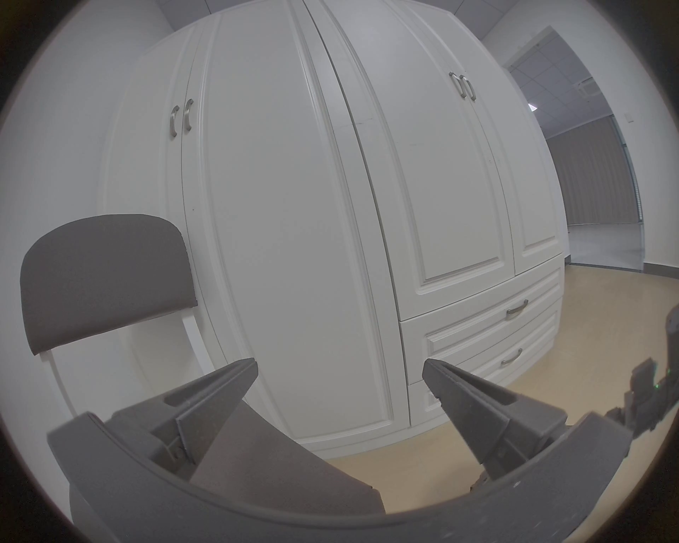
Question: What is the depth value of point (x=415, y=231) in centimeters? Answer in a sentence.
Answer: The depth of point (x=415, y=231) is 36.3 centimetres.

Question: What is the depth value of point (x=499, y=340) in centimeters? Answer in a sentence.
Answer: The depth of point (x=499, y=340) is 42.1 centimetres.

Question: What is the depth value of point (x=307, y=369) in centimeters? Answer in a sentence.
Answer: The depth of point (x=307, y=369) is 37.1 centimetres.

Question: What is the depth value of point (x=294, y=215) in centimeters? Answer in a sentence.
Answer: The depth of point (x=294, y=215) is 33.7 centimetres.

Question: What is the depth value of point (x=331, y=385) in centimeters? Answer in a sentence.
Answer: The depth of point (x=331, y=385) is 38.1 centimetres.

